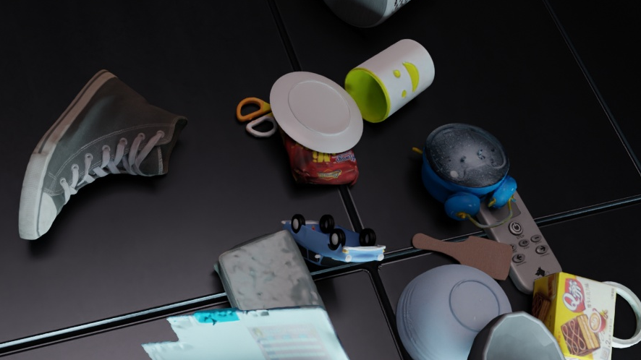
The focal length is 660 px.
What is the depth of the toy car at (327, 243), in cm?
78.4
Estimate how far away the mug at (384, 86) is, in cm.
94.4
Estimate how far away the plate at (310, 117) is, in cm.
88.1
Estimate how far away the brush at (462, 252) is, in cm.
89.0
